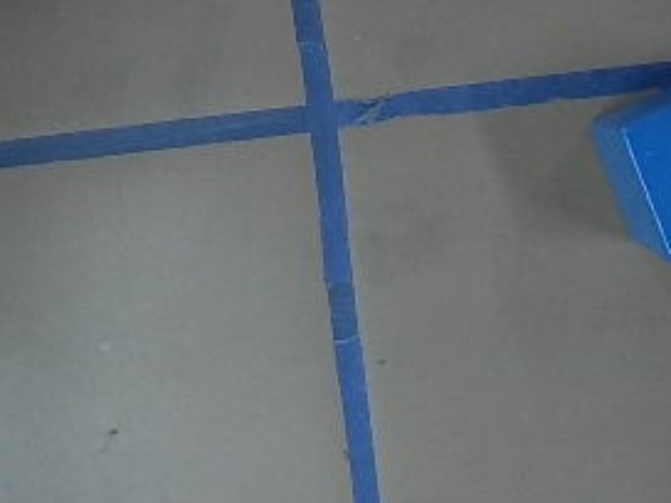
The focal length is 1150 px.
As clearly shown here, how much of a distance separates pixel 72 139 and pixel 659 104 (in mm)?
209

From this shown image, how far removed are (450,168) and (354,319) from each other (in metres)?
0.07

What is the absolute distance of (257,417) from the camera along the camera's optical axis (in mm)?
440

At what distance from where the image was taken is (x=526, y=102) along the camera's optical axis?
1.384 feet

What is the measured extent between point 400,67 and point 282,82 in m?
0.04

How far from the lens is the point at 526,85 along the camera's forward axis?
42.1 centimetres

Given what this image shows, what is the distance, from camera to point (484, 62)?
420mm

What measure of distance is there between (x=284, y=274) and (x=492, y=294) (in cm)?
7.9

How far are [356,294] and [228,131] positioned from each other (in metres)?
0.08

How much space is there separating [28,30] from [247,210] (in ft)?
0.33

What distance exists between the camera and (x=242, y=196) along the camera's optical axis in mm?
427

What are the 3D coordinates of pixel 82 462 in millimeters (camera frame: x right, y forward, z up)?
(-97, 442, -81)

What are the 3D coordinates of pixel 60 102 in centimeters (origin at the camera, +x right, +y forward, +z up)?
(-9.9, 42.2, 5.4)

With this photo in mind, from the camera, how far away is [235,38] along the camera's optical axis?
0.42 meters

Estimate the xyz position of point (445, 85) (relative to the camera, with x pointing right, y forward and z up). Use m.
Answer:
(0.040, 0.421, 0.061)

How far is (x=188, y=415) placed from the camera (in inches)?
17.31

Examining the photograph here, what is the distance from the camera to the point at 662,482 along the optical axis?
0.44 metres

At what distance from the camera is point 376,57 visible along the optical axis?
420 mm
